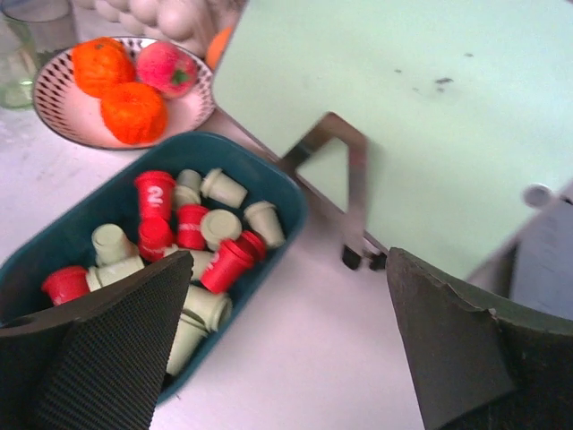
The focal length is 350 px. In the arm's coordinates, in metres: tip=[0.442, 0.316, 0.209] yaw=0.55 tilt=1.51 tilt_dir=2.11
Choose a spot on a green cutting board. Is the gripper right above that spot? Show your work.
Green cutting board: at (457, 89)
Spot straight below the gripper: (247, 368)
Gap right in the picture ≈ 0.145 m
Gap up in the picture ≈ 0.177 m
Picture right, in the arm's axes = (cos(yaw), sin(yaw)) = (cos(0.55), sin(0.55)) = (0.853, 0.523)
Picture up, in the arm's axes = (-sin(yaw), cos(yaw)) = (-0.523, 0.853)
Move = gap right * picture right + gap up * picture up = 0.145 * (0.853, 0.523) + 0.177 * (-0.523, 0.853) = (0.031, 0.227) m
Goal = tip + move = (0.442, 0.316) + (0.031, 0.227) = (0.473, 0.543) m
Distance to move = sqrt(0.031^2 + 0.227^2) = 0.229 m
Lined up (within 0.02 m)? 0.229 >= 0.02, so no
